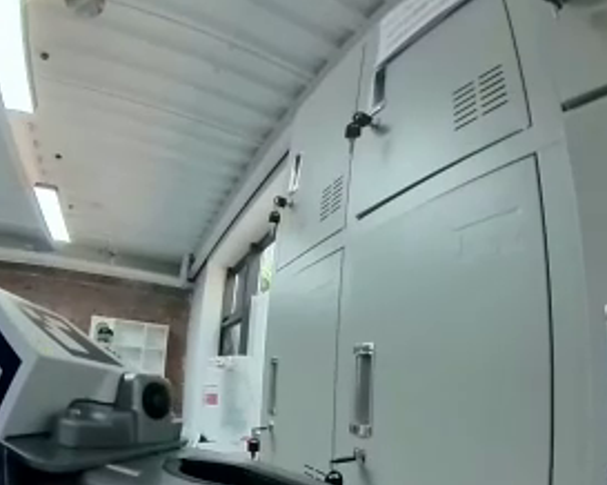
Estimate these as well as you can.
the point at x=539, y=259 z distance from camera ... 21.4 centimetres
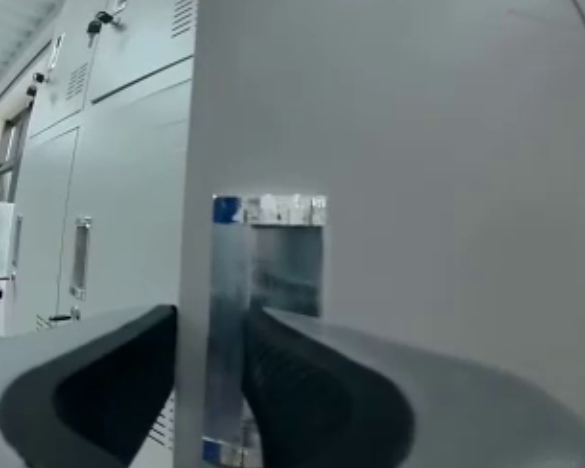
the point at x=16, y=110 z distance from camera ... 230.0 centimetres
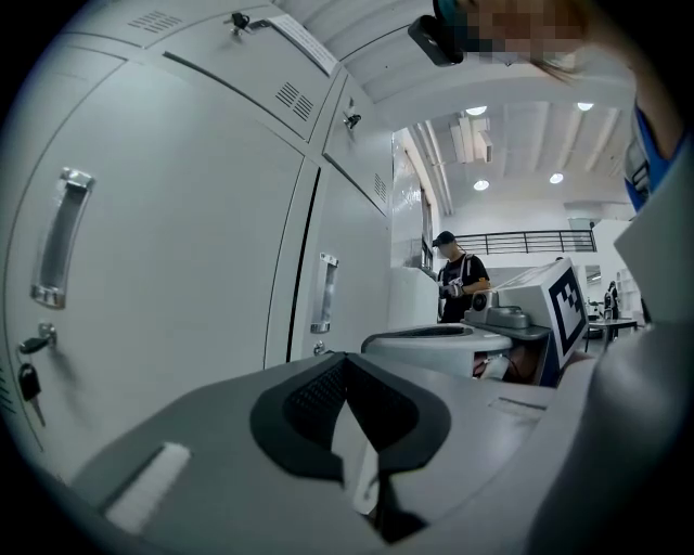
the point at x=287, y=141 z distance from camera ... 19.0 centimetres
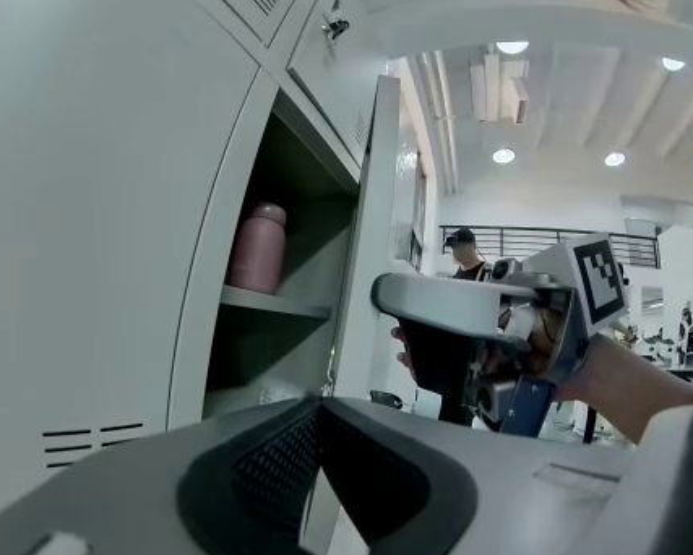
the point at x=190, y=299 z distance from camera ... 15.5 centimetres
